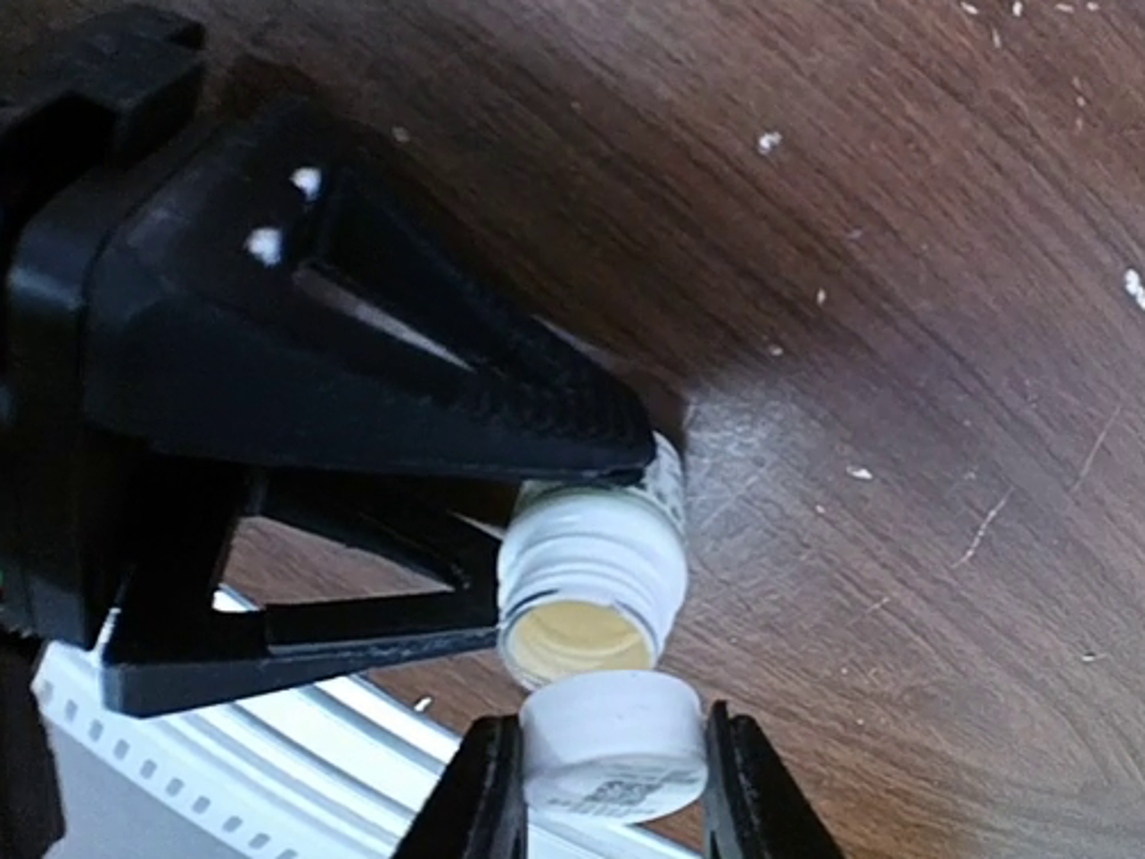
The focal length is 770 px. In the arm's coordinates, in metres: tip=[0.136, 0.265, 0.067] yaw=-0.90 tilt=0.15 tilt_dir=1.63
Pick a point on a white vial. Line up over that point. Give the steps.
White vial: at (595, 559)
Going straight down, the gripper lands at: (615, 750)
Error right in the picture ≈ -0.005 m
Error up in the picture ≈ 0.018 m
Picture right, in the arm's axes = (cos(yaw), sin(yaw)) = (cos(-0.90), sin(-0.90)) = (0.622, -0.783)
Picture up, in the arm's axes = (-sin(yaw), cos(yaw)) = (0.783, 0.622)
Move = error right · picture right + error up · picture up = -0.005 · (0.622, -0.783) + 0.018 · (0.783, 0.622) = (0.011, 0.015) m
Goal = tip + move = (0.136, 0.265) + (0.011, 0.015) = (0.147, 0.280) m
Length of the move = √(0.011² + 0.015²) = 0.019 m
Already lined up (within 0.02 m)? 0.019 < 0.02, so yes
